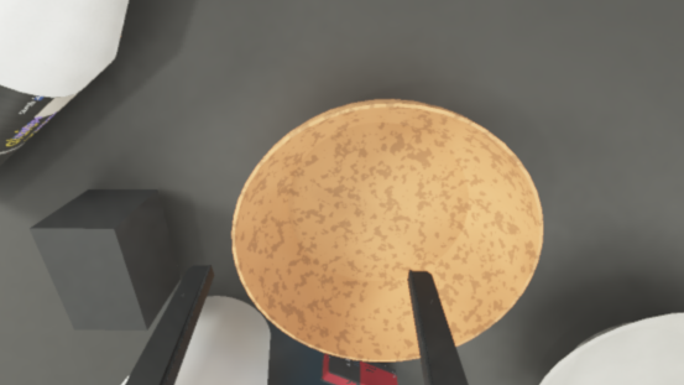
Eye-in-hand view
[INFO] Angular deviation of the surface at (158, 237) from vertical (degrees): 0
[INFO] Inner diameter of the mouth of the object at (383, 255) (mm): 124
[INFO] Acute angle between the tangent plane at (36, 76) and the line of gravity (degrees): 35
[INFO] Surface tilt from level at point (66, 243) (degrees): 0
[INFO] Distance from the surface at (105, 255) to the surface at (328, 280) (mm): 109
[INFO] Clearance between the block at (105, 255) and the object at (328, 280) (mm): 55
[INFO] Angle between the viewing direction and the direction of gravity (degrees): 26
